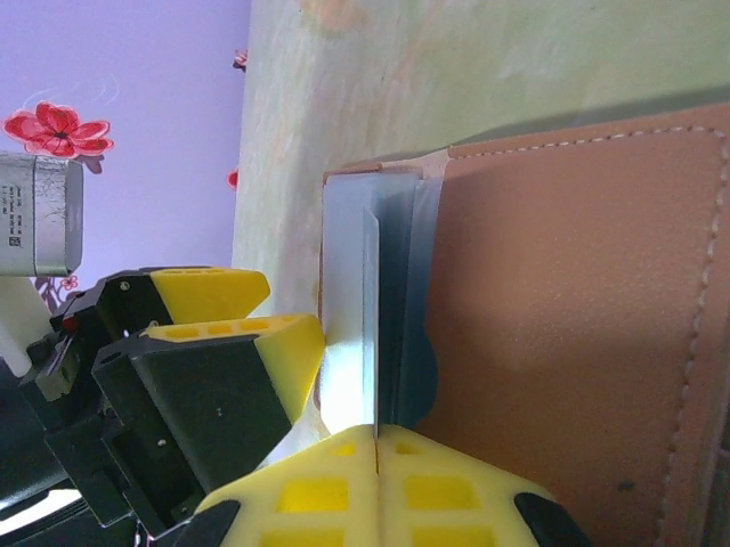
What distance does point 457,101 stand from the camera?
11.6 centimetres

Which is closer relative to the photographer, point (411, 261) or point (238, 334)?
point (411, 261)

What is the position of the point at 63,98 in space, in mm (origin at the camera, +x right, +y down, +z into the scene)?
(-395, -228, 569)

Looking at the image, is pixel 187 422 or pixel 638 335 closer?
pixel 638 335

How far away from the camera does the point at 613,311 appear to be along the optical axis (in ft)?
0.221

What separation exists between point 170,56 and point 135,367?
62.7 centimetres

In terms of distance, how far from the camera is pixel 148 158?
610mm

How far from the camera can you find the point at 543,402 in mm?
77

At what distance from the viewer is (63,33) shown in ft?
1.863

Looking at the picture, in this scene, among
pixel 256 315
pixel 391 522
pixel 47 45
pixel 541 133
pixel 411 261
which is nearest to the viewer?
pixel 391 522

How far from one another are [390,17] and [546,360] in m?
0.138

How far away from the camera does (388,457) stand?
7.6 centimetres

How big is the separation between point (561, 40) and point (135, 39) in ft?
2.242

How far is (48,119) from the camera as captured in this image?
56.4cm

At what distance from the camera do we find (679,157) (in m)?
0.060

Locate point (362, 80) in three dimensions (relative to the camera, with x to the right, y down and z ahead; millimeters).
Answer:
(-3, -80, 183)

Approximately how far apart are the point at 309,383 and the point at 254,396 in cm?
2.2
